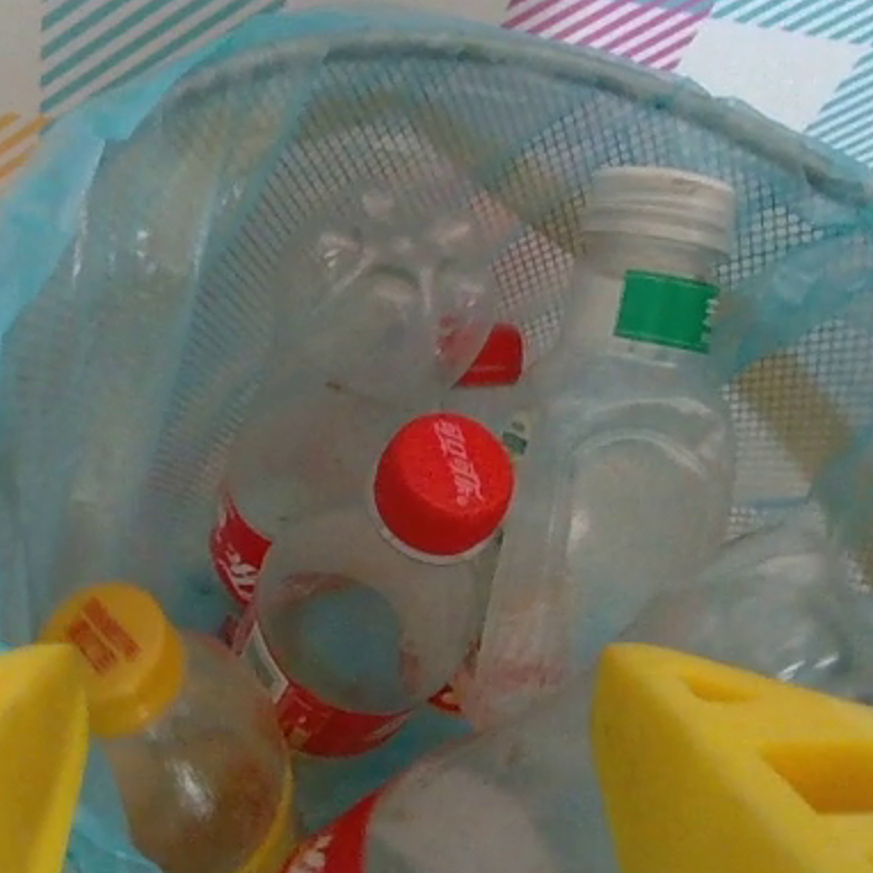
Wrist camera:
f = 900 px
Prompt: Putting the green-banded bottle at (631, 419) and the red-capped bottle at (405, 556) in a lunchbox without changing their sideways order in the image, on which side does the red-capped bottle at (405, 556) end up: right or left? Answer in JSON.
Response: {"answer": "left"}

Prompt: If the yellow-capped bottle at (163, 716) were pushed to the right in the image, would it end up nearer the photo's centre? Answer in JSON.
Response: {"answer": "yes"}

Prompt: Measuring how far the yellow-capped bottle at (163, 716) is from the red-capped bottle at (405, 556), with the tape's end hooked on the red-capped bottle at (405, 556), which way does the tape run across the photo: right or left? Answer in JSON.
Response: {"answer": "left"}

